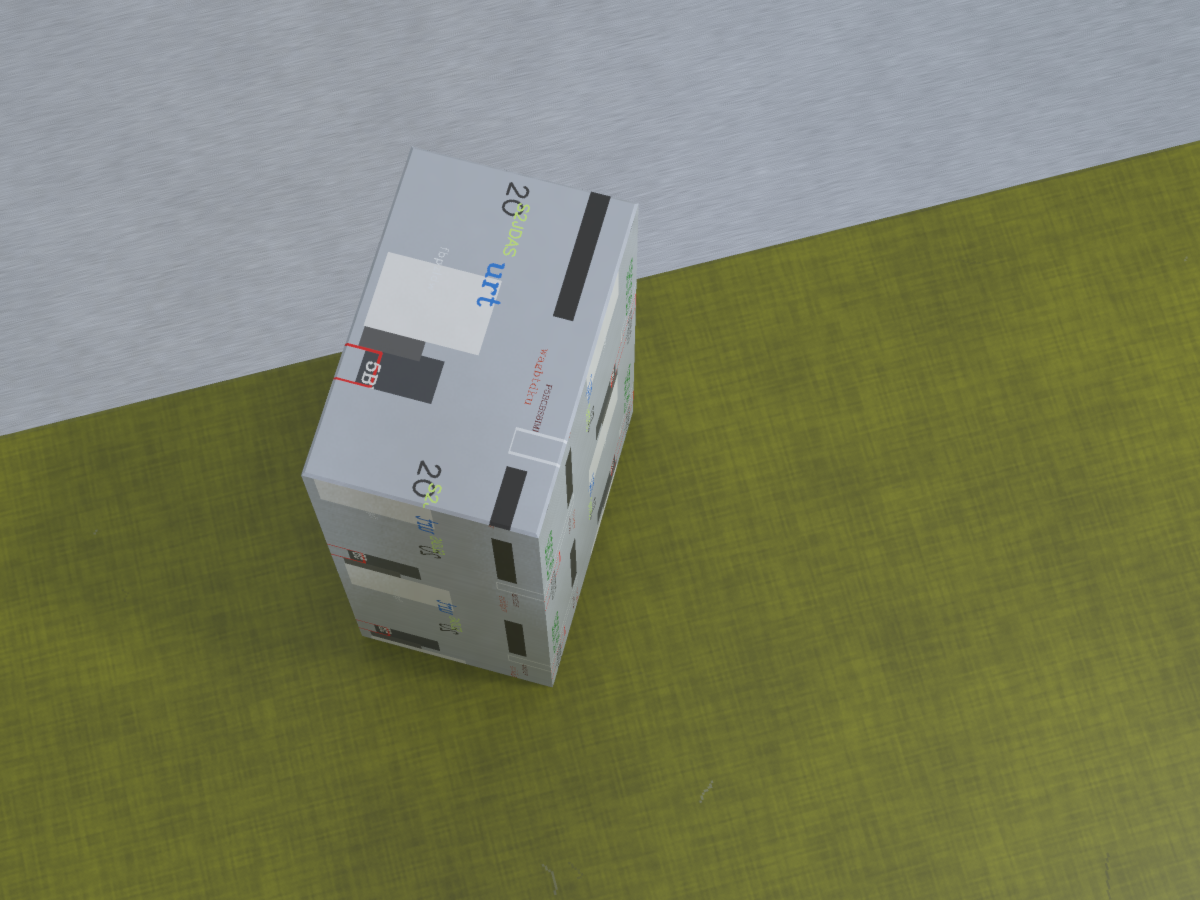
Would you say the box at 479,413 sits under 1000 millimetres away from the camera? Return JSON. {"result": true}
What distance separates the spot at pixel 605,65 from the camera? Answer in mm. No need to be exact. Return JSON. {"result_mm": 1857}
Of the spot at pixel 785,869 and the spot at pixel 476,479, which lies nearer to the camera? Return JSON. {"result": "spot at pixel 476,479"}
Which of the spot at pixel 415,604 and the spot at pixel 60,38 is the camera farther from? Return JSON. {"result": "spot at pixel 60,38"}
How far away from the viewer does the spot at pixel 436,611 sit? Answer in mm. No need to be exact. Return JSON. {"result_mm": 683}
Estimate the camera's range to the spot at pixel 752,363. Answer in mm. No need to be exact. Return JSON. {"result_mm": 766}
